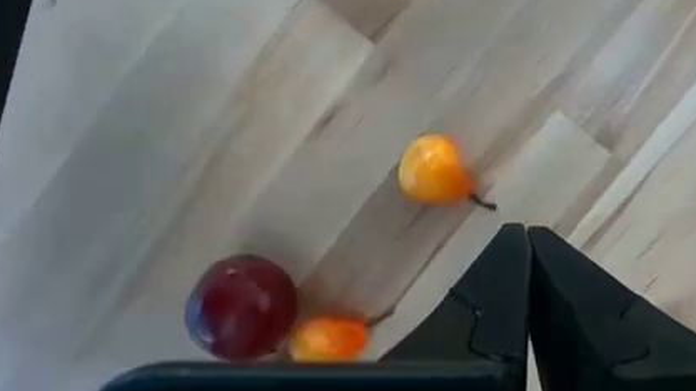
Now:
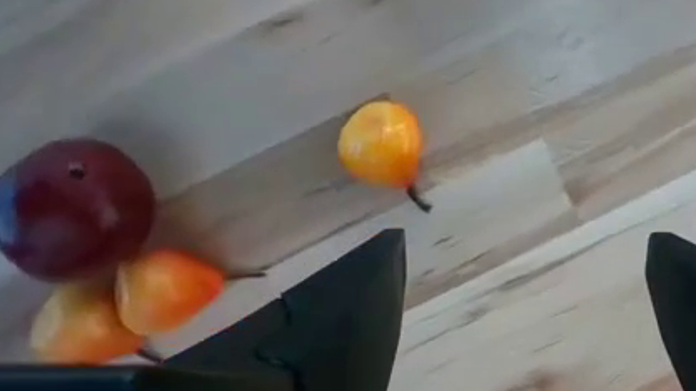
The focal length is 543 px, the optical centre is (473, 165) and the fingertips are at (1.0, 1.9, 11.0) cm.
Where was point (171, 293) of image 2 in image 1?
[329, 349]
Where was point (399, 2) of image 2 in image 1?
[401, 65]
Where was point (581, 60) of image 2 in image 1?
[557, 37]
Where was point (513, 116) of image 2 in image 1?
[524, 103]
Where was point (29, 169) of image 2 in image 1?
[204, 285]
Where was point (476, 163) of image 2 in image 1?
[514, 154]
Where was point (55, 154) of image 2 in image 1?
[218, 268]
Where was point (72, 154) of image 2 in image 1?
[228, 264]
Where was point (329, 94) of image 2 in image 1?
[379, 154]
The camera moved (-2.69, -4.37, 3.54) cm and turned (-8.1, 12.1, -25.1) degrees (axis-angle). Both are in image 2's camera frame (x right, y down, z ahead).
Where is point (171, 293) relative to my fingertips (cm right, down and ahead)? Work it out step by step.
Match in image 1: (329, 349)
Lens distortion: small
Without the rotation = (329, 349) rotated by (8.1, -12.1, 25.1) degrees = (152, 174)
Shift in y = 174 - 293 = -119 px
Pixels from centre = 174 - 165 = 9 px
Depth = (focal length * move down - pixels from centre * move ahead) / shift = (543 * (-4.37) - 9 * 3.54) / (-119) = (-2372.91 - 31.86) / (-119) = -2404.77 / (-119) = 20.2 cm
Right of the camera ≈ -11.4 cm
Down from the camera ≈ 4.8 cm
Offset = (right, down, depth) - fingertips = (-11.4, 4.8, 20.2) - (1.0, 1.9, 11.0) = (-12.4, 2.9, 9.2) cm
Would the fingertips close on that exact spot? no
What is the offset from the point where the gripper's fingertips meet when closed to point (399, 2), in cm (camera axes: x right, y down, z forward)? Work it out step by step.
Match in image 1: (401, 65)
Lens distortion: small
Without the rotation = (401, 65) rotated by (8.1, -12.1, 25.1) degrees = (350, -71)
Shift in y = -71 - 2 = -73 px
Pixels from centre = -71 - 165 = -236 px
Depth = (focal length * move down - pixels from centre * move ahead) / shift = (543 * (-4.37) - (-236) * 3.54) / (-73) = (-2372.91 - (-835.44)) / (-73) = -1537.47 / (-73) = 21.1 cm
Right of the camera = (x - centre x) * depth / focal length = (399 - 473) * 21.1 / 543 = -2.9 cm
Down from the camera = (y - centre y) * depth / focal length = (2 - 165) * 21.1 / 543 = -6.3 cm
Offset = (right, down, depth) - fingertips = (-2.9, -6.3, 21.1) - (1.0, 1.9, 11.0) = (-3.9, -8.2, 10.1) cm
Would the fingertips close on that exact spot? no
